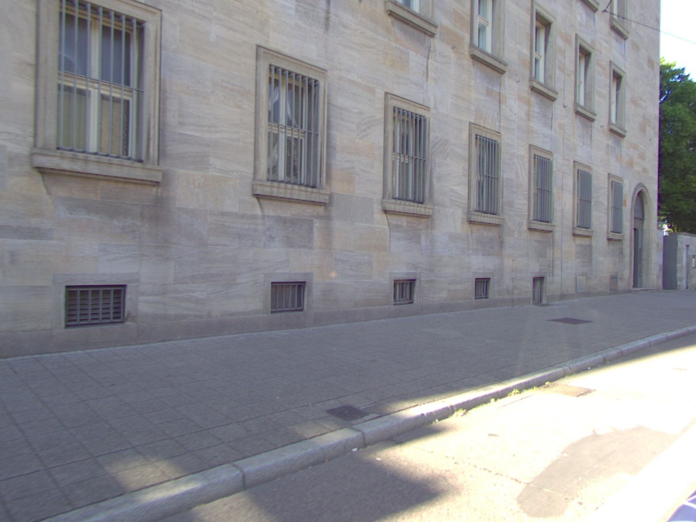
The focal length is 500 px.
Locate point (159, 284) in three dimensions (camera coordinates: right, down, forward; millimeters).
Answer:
(-2722, 325, 7038)

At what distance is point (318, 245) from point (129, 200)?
3640mm

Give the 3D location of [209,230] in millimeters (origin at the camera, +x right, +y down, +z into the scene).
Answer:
(-2168, -461, 7655)

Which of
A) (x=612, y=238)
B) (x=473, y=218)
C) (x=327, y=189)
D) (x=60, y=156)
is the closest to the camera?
(x=60, y=156)

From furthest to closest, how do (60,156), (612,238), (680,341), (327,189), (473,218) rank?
1. (612,238)
2. (473,218)
3. (680,341)
4. (327,189)
5. (60,156)

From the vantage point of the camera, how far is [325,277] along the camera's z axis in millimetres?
9512

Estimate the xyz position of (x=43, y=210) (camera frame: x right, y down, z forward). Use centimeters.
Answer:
(-380, -61, 592)

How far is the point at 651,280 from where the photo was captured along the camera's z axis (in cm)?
2432

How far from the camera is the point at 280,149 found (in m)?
8.50

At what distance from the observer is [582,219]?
59.9 feet

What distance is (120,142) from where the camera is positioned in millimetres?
6894

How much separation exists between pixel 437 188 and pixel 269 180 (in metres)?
5.10

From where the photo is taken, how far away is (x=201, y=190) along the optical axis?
7.53 metres

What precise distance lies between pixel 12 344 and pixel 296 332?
4.18 meters

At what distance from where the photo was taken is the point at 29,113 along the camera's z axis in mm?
5799

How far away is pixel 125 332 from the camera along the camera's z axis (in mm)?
6681

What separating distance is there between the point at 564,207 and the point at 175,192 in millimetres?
13938

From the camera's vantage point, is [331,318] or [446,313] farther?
[446,313]

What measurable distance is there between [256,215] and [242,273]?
3.17ft

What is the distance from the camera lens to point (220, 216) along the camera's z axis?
7794 millimetres

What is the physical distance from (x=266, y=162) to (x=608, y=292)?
53.7 ft

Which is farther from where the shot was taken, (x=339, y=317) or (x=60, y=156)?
(x=339, y=317)

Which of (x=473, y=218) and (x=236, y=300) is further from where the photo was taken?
(x=473, y=218)
